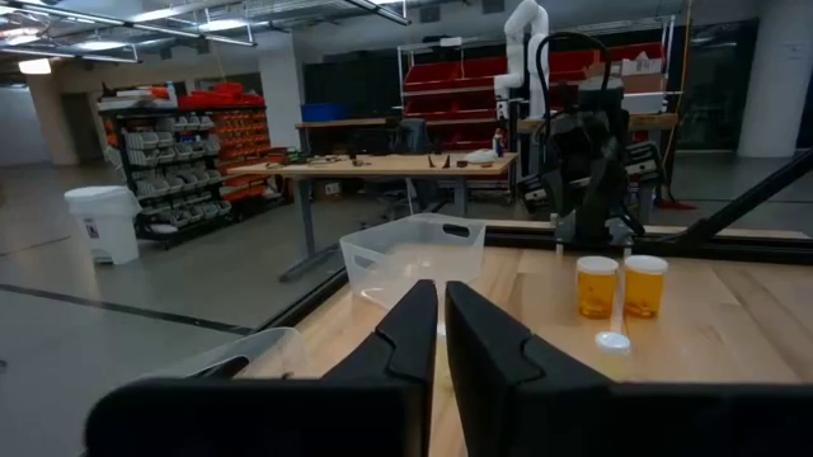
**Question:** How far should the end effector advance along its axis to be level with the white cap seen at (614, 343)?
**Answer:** 11.2 inches

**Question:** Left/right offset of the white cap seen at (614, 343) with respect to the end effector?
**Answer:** 8.4 inches to the right

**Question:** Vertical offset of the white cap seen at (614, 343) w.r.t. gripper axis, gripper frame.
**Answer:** 8.3 inches down

